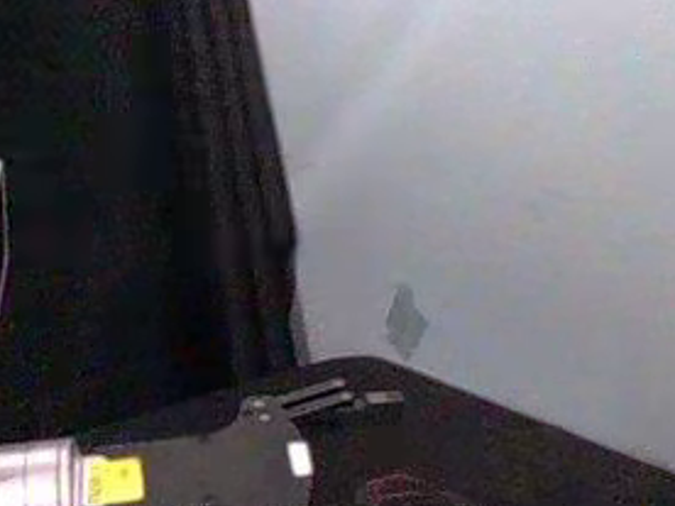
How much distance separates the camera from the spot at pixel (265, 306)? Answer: Close to 106.6 cm.
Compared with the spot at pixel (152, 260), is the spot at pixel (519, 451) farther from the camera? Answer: No
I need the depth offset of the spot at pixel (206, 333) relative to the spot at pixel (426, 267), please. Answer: 21.1 cm farther.
